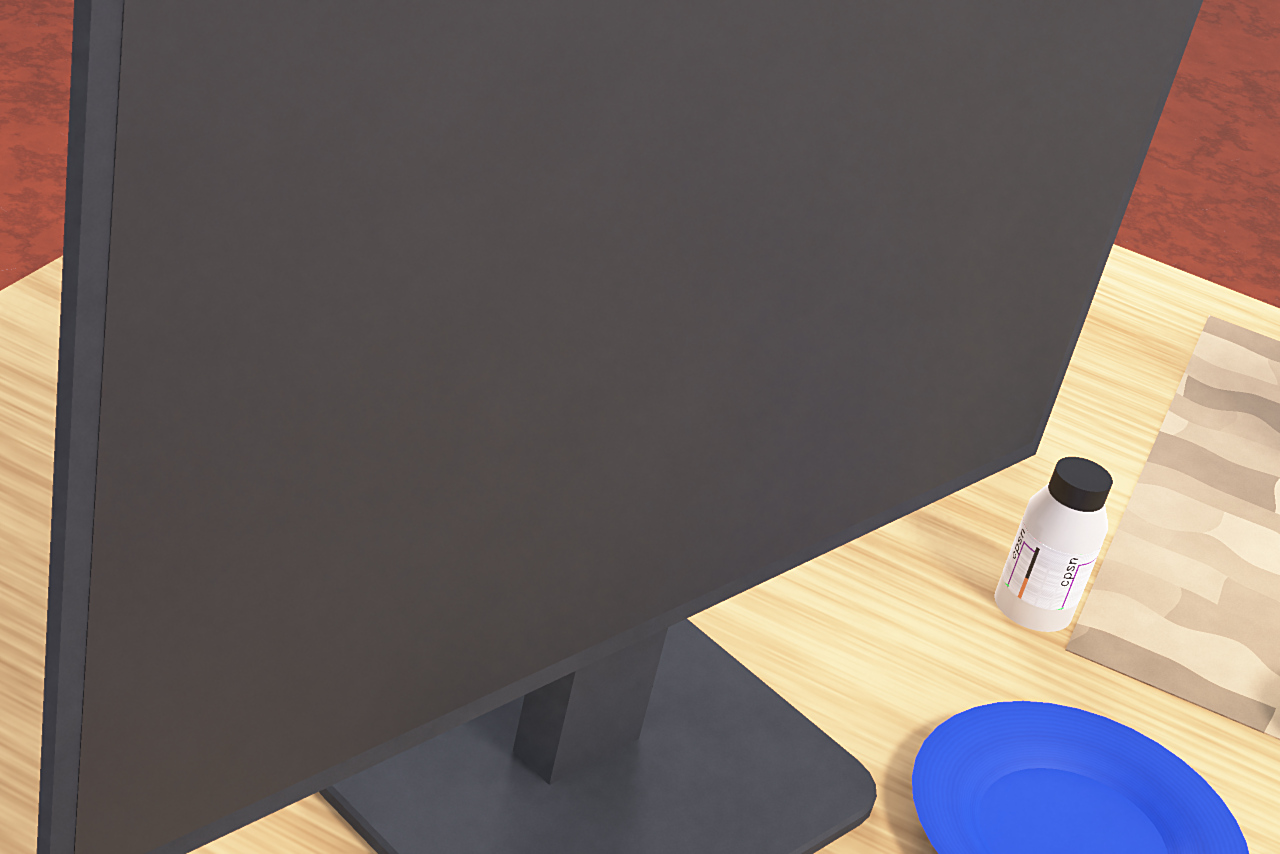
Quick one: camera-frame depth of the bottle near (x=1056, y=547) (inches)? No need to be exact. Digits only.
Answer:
42
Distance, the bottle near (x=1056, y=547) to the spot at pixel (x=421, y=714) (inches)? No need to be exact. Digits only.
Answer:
16
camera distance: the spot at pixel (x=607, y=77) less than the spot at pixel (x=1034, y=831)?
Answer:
Yes
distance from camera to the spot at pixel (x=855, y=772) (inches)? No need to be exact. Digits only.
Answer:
38
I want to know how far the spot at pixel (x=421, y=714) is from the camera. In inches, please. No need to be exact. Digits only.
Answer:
31
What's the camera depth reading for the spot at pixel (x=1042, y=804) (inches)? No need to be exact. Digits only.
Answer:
38
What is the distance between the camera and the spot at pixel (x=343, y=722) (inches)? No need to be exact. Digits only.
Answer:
30
